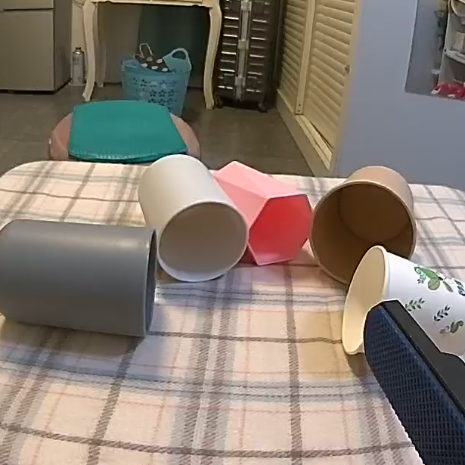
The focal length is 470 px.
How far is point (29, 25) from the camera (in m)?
2.541
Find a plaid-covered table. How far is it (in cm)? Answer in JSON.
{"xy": [190, 395], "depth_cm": 24.7}
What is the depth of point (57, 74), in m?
2.726
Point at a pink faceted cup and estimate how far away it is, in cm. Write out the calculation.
Position in the image: (262, 214)
Edge pixels: (244, 217), (304, 193)
Size in pixels = √((304 − 244)² + (217 − 193)²) = 65 px
Real size ≈ 5.2 cm
Distance from the camera = focal length × real size / size in pixels = 470 × 5.2 / 65 = 37.6 cm
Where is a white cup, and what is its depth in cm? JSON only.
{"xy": [190, 216], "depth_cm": 33.4}
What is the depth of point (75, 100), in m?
2.617
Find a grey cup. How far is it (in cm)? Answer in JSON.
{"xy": [73, 277], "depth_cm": 26.3}
